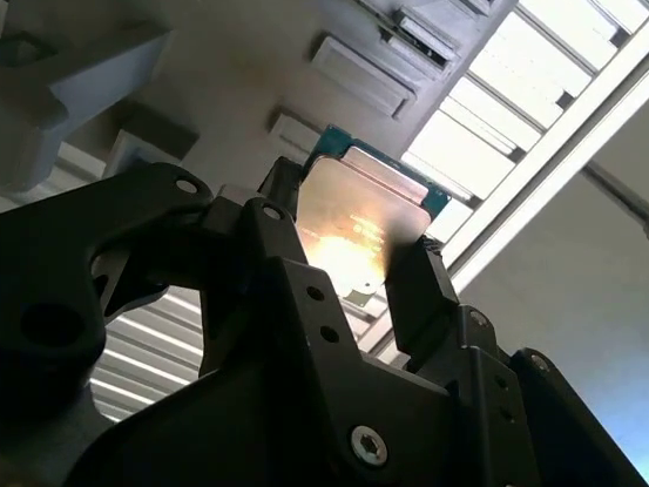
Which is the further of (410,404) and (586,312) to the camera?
(586,312)

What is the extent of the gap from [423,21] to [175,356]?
304 millimetres

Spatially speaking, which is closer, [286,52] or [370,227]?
[370,227]

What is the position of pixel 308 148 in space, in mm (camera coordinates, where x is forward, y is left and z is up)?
(264, 9, 54)

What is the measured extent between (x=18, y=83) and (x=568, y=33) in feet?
0.842

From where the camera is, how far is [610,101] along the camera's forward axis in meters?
0.264

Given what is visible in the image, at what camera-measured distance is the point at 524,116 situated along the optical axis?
10.66 inches

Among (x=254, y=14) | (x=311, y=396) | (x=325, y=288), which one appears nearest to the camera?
(x=311, y=396)

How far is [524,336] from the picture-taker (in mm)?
1477

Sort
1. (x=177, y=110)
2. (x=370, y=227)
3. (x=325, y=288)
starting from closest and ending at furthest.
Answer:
(x=325, y=288) < (x=370, y=227) < (x=177, y=110)

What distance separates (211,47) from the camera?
246 millimetres

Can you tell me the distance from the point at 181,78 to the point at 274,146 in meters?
0.062

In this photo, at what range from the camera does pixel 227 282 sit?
10.4 cm

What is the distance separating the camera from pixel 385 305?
1.142 feet

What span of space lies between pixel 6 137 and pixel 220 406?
109mm

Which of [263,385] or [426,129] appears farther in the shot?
[426,129]

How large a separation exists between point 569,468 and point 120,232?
9.7 cm

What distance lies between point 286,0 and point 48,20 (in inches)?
4.89

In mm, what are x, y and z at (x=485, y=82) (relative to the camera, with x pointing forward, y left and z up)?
(260, -92, 92)

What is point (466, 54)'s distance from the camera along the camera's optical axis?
0.244 meters

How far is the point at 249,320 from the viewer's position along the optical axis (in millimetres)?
91

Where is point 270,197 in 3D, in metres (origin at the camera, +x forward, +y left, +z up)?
(0.129, 0.015, 0.013)

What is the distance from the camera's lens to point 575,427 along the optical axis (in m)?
0.093
